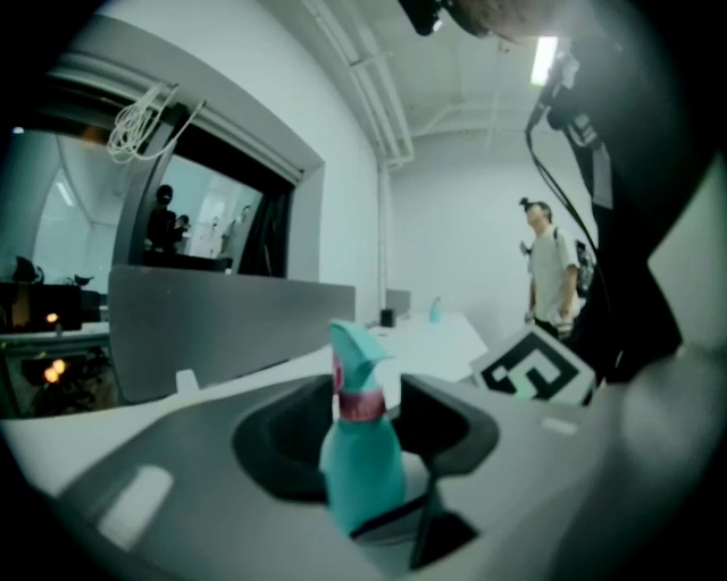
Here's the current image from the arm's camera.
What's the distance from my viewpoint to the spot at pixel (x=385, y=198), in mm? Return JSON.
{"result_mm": 1928}
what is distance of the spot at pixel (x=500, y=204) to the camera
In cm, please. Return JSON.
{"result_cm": 165.5}
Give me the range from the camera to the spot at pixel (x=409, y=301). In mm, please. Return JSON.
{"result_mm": 1796}
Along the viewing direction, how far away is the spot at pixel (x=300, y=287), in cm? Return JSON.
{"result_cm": 49.9}
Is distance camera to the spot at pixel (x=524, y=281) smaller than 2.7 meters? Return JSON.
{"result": true}
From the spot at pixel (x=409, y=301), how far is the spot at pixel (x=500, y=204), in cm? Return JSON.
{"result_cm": 169.2}
